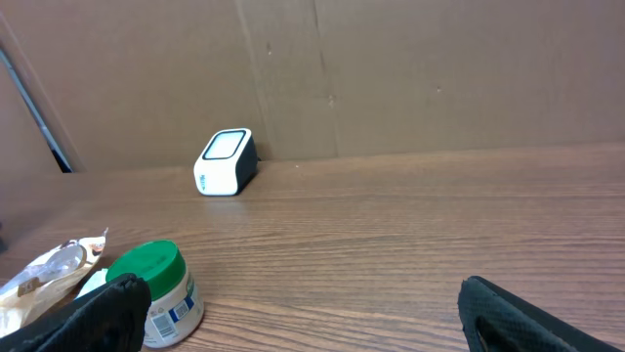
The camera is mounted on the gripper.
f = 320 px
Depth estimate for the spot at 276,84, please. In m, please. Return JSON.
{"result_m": 0.624}

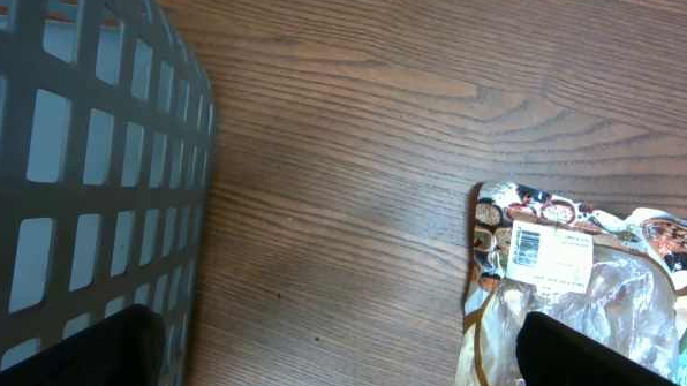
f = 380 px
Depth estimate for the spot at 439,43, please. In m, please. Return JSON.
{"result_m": 0.293}

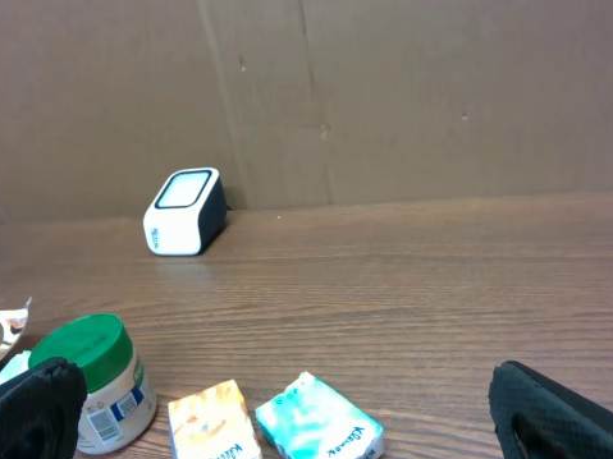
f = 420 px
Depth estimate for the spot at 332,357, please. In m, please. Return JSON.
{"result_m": 0.357}

